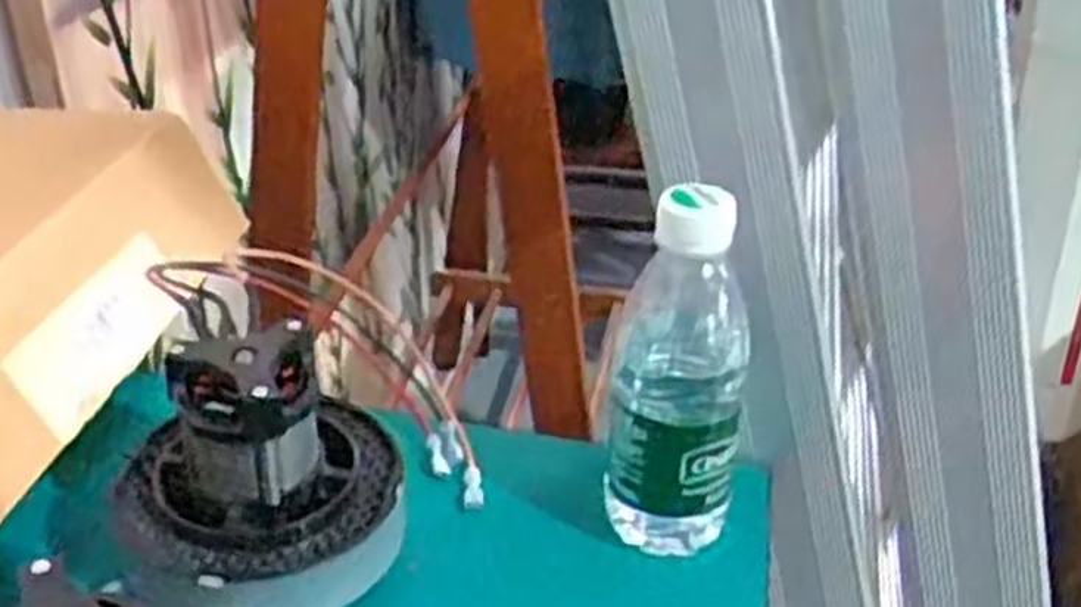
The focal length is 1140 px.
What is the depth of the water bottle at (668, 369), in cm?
52.3
